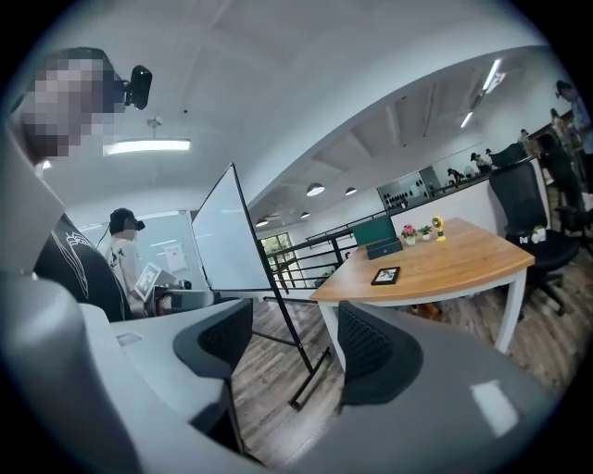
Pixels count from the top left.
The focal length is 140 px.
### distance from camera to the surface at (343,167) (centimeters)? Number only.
513.4

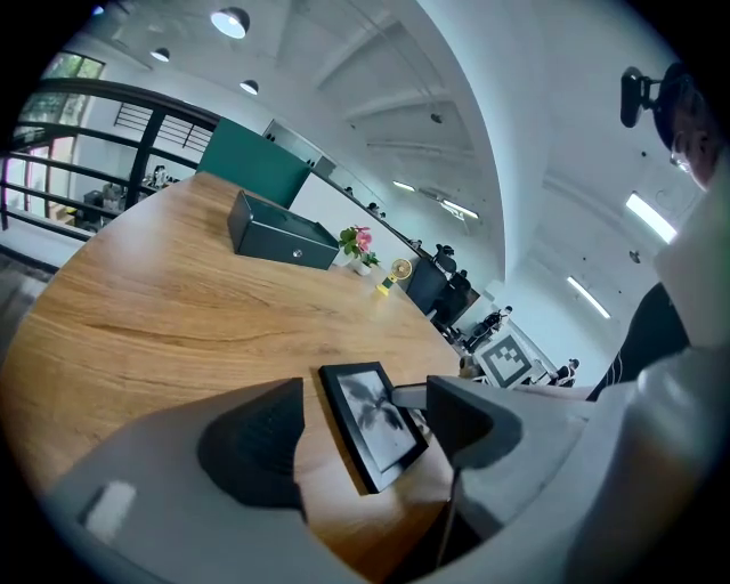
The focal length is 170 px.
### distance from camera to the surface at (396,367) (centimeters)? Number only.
32.2

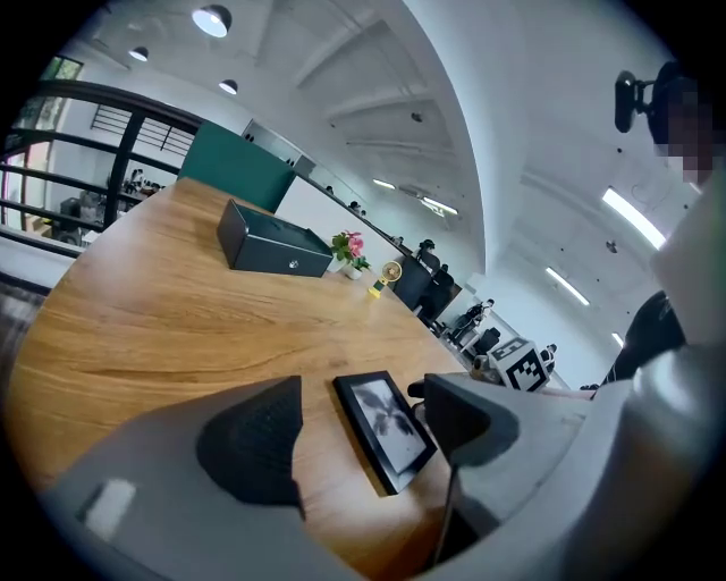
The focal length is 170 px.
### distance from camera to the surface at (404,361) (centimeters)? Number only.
38.2

